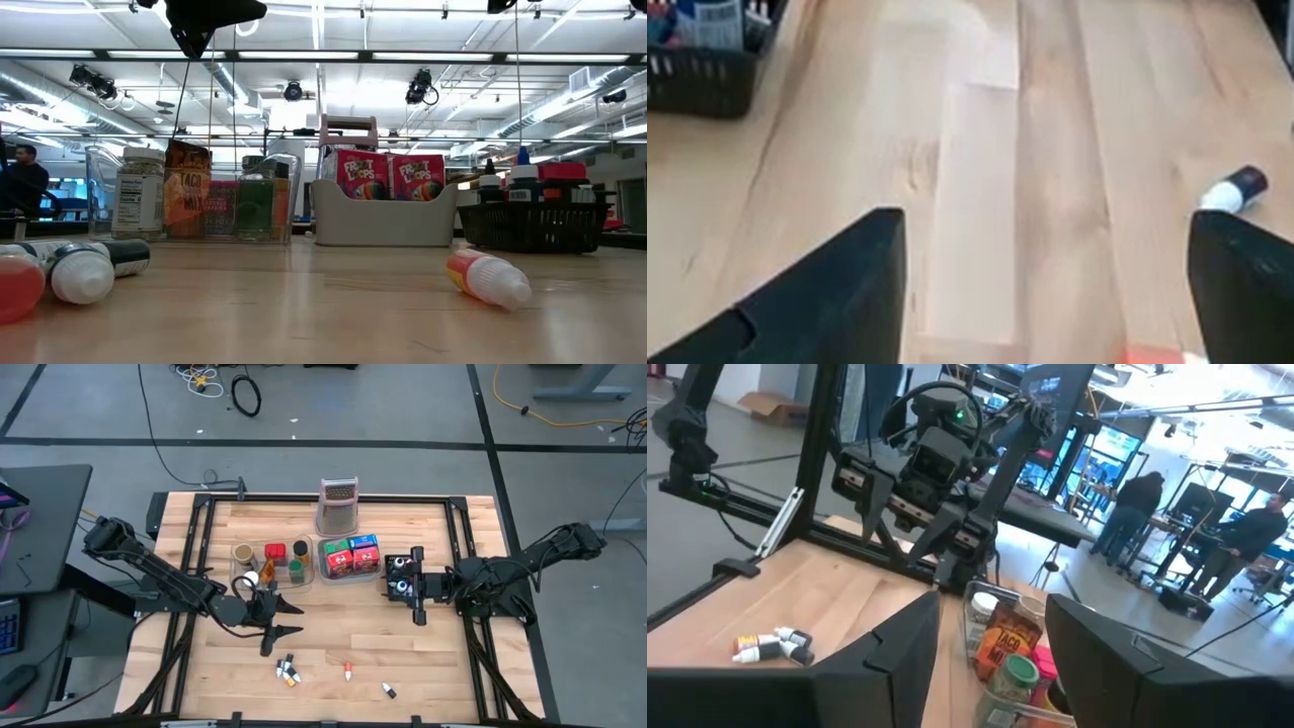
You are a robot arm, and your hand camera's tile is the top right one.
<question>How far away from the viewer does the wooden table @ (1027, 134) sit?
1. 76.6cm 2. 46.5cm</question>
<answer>2</answer>
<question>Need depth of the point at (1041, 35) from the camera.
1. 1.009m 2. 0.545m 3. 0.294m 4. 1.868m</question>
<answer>2</answer>
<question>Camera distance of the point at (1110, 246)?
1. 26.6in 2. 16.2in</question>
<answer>2</answer>
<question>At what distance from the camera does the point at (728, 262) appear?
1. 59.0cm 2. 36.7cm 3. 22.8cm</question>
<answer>2</answer>
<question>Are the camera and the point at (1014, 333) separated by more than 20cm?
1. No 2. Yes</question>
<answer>2</answer>
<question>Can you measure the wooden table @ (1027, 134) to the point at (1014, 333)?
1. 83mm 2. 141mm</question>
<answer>2</answer>
